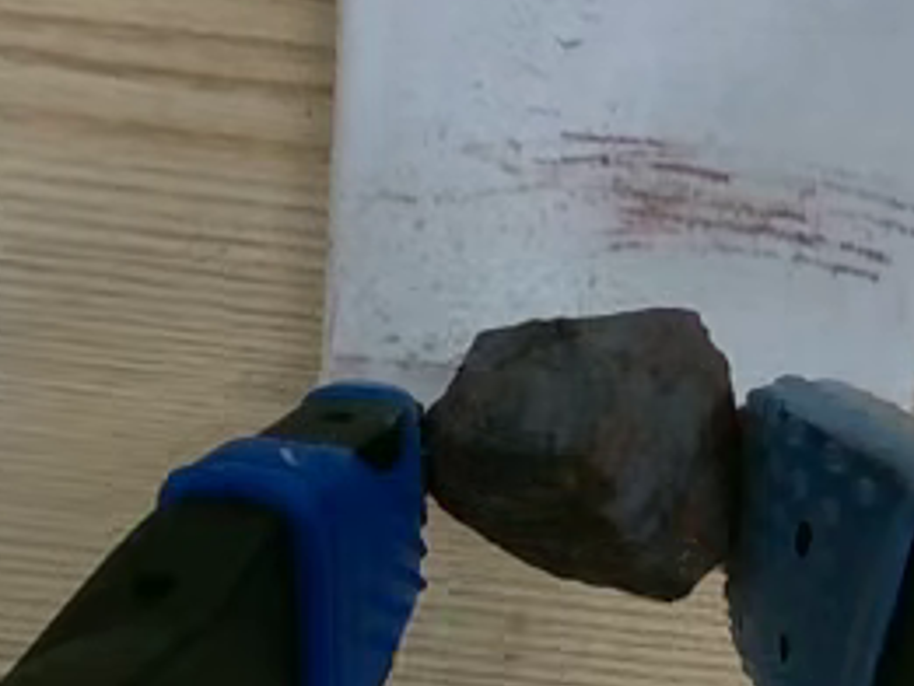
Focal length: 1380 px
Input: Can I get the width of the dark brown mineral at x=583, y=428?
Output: approx. 3.2 centimeters
